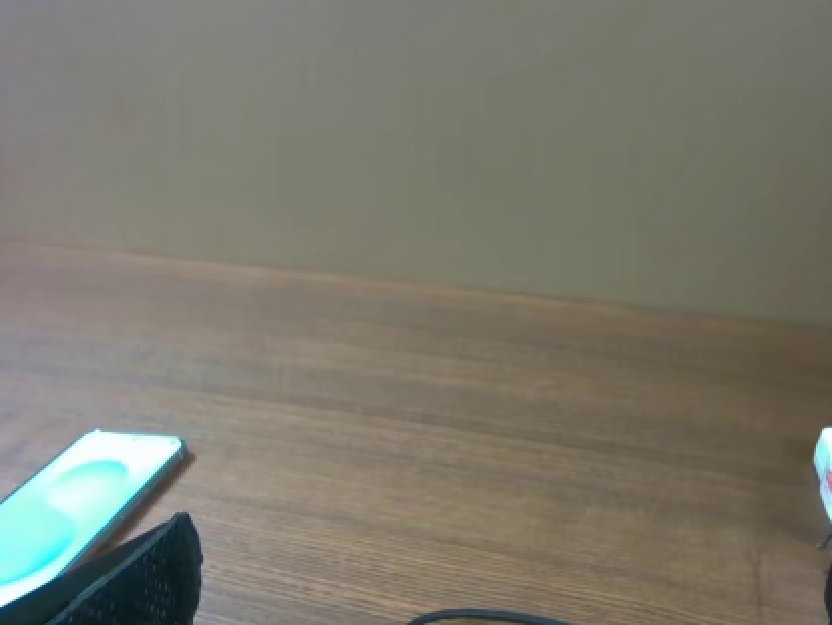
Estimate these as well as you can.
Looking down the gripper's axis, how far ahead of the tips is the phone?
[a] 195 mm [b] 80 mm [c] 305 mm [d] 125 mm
a

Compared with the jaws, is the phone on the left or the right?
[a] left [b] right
a

